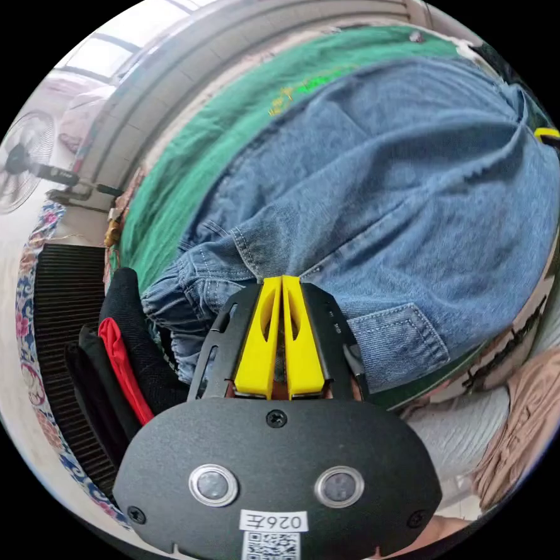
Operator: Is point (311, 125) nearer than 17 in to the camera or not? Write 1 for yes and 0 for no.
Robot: 1
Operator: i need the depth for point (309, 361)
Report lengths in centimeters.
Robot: Roughly 7.1 cm
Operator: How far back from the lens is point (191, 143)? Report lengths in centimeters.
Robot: Roughly 31.4 cm
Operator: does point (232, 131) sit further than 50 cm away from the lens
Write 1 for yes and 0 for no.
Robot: 0
